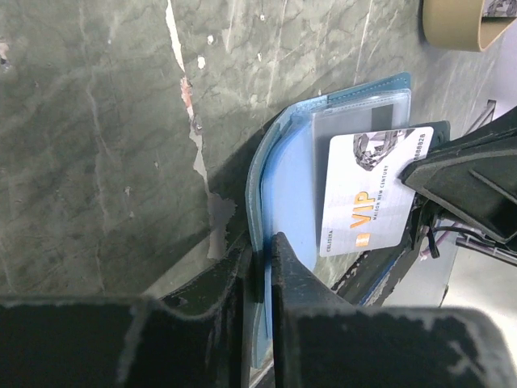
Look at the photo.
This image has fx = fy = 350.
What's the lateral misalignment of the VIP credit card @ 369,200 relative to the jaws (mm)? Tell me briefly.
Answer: 56 mm right.
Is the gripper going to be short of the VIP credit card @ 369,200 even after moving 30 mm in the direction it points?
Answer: Yep
